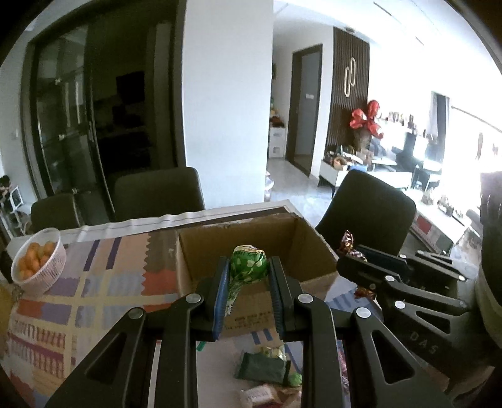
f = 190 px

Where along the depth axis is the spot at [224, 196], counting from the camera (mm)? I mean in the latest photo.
roughly 1516 mm
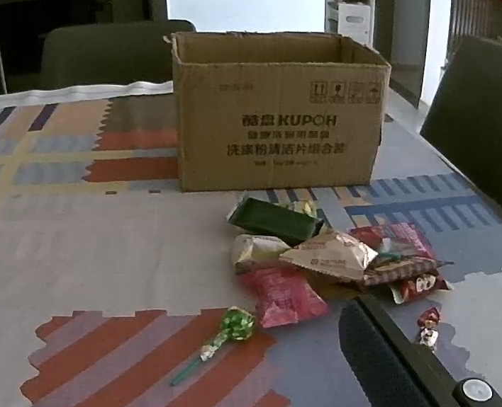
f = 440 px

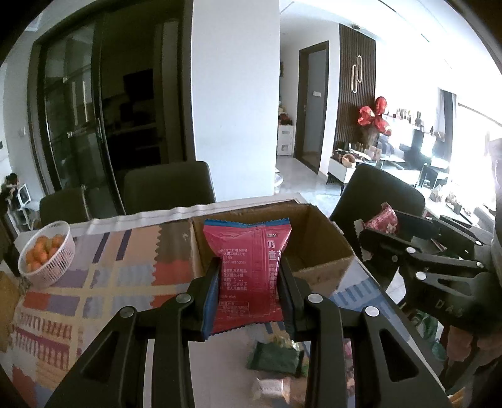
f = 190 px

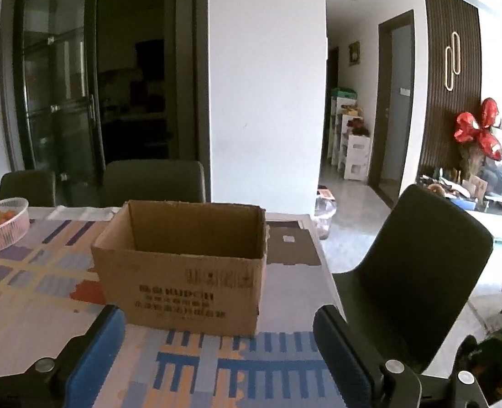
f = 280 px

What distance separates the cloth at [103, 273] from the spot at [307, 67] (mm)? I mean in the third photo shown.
roughly 3763 mm
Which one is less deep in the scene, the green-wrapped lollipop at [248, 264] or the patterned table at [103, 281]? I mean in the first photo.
the green-wrapped lollipop
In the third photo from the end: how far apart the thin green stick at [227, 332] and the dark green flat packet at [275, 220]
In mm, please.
roughly 146 mm
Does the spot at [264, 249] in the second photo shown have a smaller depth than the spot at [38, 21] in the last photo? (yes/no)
yes
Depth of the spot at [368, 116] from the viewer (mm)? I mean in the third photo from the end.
roughly 465 mm
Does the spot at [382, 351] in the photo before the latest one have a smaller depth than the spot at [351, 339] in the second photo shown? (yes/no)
yes
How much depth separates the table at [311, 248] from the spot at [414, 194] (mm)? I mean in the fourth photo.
roughly 96 mm
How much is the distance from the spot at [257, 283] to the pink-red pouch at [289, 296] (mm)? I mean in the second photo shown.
roughly 37 mm
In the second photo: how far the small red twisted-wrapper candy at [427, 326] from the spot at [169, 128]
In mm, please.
roughly 474 mm
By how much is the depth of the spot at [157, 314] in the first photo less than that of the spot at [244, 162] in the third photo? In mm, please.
1332 mm
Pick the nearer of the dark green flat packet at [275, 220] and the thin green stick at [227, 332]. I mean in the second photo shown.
the thin green stick
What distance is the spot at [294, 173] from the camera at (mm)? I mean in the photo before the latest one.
roughly 2833 mm
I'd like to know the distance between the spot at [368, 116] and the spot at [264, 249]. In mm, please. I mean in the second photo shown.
roughly 203 mm
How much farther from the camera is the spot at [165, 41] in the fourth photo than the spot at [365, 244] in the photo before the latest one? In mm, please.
1313 mm
